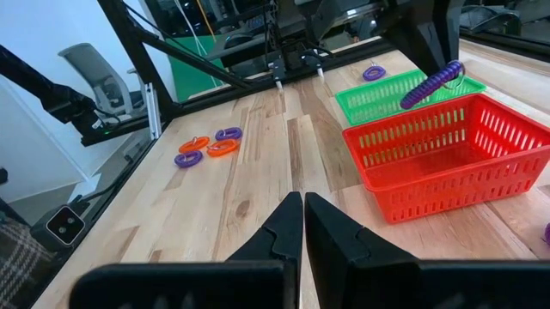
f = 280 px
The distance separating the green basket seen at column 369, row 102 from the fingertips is 0.33 metres.
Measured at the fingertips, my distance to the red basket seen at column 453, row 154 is 0.28 metres.
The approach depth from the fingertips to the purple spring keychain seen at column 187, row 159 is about 0.39 metres.
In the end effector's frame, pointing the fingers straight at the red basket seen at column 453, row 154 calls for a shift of 0.19 metres to the right and 0.05 metres down.
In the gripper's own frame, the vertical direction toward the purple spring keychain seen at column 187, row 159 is down.
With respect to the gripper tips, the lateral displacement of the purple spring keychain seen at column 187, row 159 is 0.18 metres to the left.
